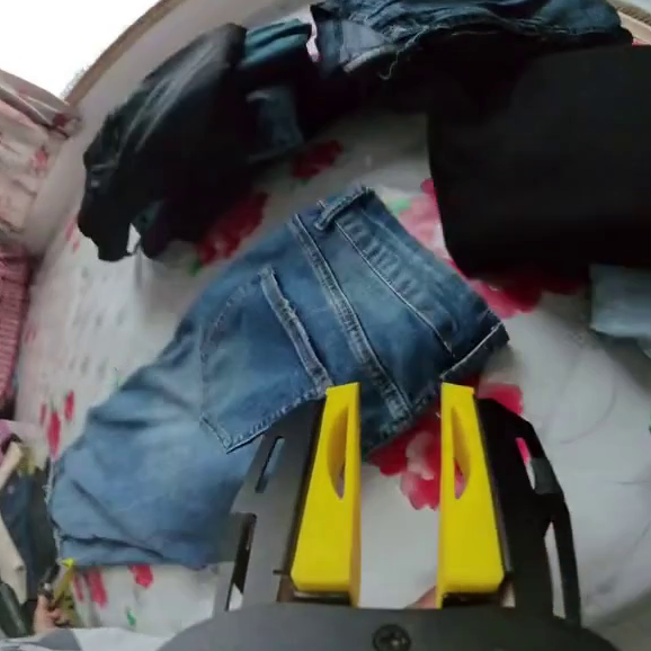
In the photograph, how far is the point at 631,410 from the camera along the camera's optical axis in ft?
0.508

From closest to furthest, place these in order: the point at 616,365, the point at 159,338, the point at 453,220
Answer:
the point at 616,365 < the point at 453,220 < the point at 159,338

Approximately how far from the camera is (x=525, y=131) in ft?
0.628

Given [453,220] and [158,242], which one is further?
[158,242]

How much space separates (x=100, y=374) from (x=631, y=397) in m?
0.775

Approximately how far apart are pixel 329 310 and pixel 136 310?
435mm

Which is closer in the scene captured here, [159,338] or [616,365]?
[616,365]

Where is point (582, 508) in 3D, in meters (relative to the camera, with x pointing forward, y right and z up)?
(0.147, 0.181, -0.122)

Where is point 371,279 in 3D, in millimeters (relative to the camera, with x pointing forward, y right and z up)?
(256, 36, 37)

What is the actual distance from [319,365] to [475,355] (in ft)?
0.385

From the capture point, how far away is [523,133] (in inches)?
7.60

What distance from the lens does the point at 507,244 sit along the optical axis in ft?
0.681

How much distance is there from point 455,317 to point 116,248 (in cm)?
54.3

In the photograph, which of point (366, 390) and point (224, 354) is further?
point (224, 354)

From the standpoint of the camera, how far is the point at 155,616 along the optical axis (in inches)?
11.82

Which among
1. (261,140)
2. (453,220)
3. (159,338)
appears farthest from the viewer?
(159,338)

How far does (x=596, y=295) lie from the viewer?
0.171 metres

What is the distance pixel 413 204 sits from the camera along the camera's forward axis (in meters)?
0.315

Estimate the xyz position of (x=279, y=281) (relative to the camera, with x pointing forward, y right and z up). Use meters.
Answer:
(0.297, -0.043, 0.042)

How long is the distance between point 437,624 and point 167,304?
0.523 m

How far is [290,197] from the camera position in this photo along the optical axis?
414mm

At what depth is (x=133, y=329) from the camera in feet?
1.689

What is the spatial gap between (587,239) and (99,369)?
0.741 metres
